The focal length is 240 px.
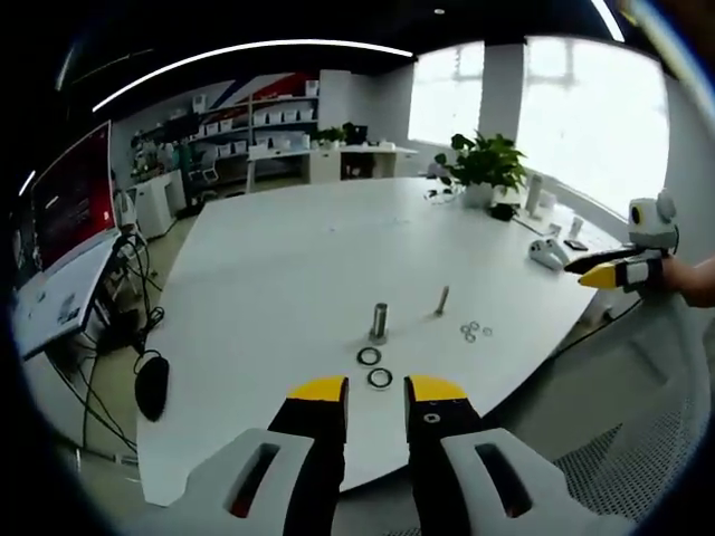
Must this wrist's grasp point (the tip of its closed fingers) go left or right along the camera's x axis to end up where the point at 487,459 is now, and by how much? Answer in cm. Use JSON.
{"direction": "right", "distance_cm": 3.7}

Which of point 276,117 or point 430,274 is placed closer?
point 430,274

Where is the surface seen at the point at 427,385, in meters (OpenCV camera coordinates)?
(0.024, 0.050, 0.094)

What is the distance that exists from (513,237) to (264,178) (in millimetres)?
5245

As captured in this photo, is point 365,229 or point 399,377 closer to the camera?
point 399,377

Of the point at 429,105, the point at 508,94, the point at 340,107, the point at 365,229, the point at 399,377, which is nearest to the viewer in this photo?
the point at 399,377

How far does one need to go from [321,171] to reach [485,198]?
98.17 inches

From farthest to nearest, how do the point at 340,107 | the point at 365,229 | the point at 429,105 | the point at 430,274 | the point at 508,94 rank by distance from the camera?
1. the point at 340,107
2. the point at 429,105
3. the point at 508,94
4. the point at 365,229
5. the point at 430,274

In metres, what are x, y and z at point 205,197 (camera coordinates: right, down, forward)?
(-3.147, -1.414, 3.436)

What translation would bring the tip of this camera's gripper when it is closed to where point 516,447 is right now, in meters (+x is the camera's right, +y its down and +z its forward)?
(0.046, 0.002, -0.078)

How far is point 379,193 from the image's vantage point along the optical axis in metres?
1.028

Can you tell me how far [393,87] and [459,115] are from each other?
1.993 m

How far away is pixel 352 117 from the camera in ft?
15.329

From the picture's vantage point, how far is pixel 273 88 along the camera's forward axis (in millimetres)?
3789

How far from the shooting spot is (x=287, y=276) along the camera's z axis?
1.596 feet

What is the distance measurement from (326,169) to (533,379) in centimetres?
318.4

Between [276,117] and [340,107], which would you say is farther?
[340,107]

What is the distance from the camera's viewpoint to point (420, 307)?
43.0 centimetres

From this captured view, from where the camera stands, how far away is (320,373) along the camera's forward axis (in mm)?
306

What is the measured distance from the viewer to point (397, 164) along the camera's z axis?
3.431 m

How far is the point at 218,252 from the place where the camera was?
55.2cm

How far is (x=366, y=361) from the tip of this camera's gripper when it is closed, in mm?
219

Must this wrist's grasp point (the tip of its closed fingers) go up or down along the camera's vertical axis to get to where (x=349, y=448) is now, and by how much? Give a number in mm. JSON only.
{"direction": "down", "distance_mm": 154}

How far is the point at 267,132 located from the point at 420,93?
334.2cm

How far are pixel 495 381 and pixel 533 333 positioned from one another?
0.157m

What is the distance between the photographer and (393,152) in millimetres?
3334

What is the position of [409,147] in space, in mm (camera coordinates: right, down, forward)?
(696, -2400, 4069)
